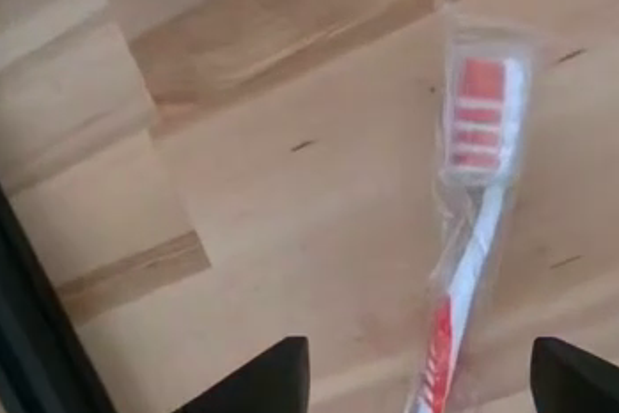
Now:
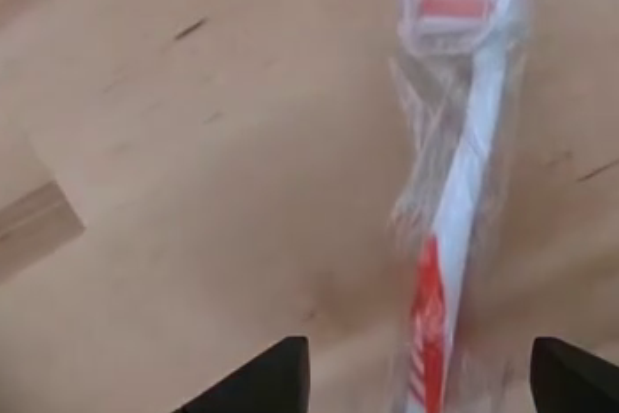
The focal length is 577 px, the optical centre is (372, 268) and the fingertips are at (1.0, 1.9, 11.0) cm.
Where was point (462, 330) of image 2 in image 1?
[462, 359]
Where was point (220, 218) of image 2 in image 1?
[306, 270]
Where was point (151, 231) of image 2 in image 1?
[257, 272]
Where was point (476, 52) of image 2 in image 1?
[485, 189]
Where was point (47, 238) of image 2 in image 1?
[183, 268]
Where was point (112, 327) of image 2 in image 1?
[219, 333]
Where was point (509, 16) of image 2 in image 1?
[508, 172]
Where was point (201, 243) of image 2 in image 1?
[290, 284]
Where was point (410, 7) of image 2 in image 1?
[447, 157]
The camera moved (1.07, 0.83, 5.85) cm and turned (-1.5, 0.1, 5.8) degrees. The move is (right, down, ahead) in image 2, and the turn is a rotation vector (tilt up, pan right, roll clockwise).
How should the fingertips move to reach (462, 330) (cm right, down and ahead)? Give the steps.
Same point in image 1: (462, 359)
Lens distortion: small
Without the rotation = (462, 359) rotated by (1.5, -0.1, -5.8) degrees = (469, 334)
Disparity in x = 469 - 462 = 7 px, too small to triangulate
Depth by eye ≈ 12.0 cm
Right of the camera = (x - centre x) * depth / focal length = (462 - 372) * 12.0 / 577 = 1.9 cm
Down from the camera = (y - centre y) * depth / focal length = (330 - 268) * 12.0 / 577 = 1.3 cm
From the fingertips = (right, down, depth) - fingertips = (1.9, 1.3, 12.0) - (1.0, 1.9, 11.0) = (0.9, -0.6, 1.0) cm
If I closed now, would that point be between the fingertips? maybe
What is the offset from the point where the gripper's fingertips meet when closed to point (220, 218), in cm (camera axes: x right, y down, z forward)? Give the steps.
Same point in image 1: (306, 270)
Lens distortion: small
Without the rotation = (306, 270) rotated by (1.5, -0.1, -5.8) degrees = (305, 262)
Disparity in x = 305 - 220 = 85 px
Pixels from centre = 305 - 372 = -67 px
Depth = (focal length * move right - pixels from centre * move ahead) / disparity = (577 * 1.07 - (-67) * 5.85) / 85 = (617.39 - (-391.95)) / 85 = 1009.34 / 85 = 11.9 cm
Right of the camera = (x - centre x) * depth / focal length = (220 - 372) * 11.9 / 577 = -3.1 cm
Down from the camera = (y - centre y) * depth / focal length = (218 - 268) * 11.9 / 577 = -1.0 cm
From the fingertips = (right, down, depth) - fingertips = (-3.1, -1.0, 11.9) - (1.0, 1.9, 11.0) = (-4.1, -2.9, 0.9) cm
If I closed now, would that point be between the fingertips? no
